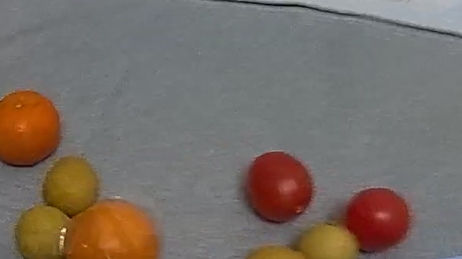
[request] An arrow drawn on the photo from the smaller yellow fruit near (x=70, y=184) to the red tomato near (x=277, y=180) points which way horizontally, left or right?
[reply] right
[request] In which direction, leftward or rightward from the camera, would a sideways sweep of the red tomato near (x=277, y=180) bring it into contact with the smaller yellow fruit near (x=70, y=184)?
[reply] leftward
